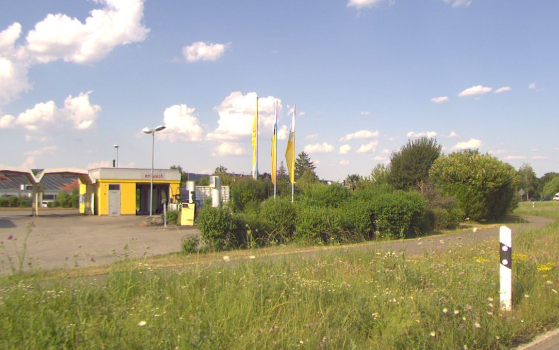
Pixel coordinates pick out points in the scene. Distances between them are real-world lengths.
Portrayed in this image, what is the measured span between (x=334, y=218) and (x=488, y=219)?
17.2m

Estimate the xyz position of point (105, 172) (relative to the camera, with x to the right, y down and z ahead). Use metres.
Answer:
(-16.37, -0.24, 45.15)

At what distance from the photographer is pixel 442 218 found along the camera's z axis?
21931mm

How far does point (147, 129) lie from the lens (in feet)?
101

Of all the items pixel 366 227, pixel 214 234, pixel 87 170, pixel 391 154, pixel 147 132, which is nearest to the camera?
pixel 214 234

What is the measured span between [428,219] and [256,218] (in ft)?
28.0

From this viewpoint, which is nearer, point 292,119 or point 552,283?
point 552,283

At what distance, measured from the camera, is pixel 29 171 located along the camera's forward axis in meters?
41.9

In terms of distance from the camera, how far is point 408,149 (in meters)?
61.6

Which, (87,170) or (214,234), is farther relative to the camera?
(87,170)

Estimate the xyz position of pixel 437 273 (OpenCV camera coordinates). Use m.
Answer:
(2.33, 1.40, 7.05)

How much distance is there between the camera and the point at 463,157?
27.4 metres

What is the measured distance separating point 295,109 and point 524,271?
33.6m

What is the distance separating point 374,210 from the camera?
59.0 feet

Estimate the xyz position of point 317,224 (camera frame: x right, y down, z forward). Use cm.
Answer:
(122, 152, 1542)

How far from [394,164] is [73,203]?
1736 inches

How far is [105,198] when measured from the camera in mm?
45197

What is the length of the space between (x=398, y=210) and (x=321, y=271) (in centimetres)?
1046

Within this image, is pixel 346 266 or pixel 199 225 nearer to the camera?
pixel 346 266

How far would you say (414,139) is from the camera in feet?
203

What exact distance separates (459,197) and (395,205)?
11376 millimetres

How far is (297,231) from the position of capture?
618 inches

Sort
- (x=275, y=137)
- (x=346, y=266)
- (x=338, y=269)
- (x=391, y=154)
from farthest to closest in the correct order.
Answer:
(x=391, y=154) > (x=275, y=137) > (x=346, y=266) > (x=338, y=269)
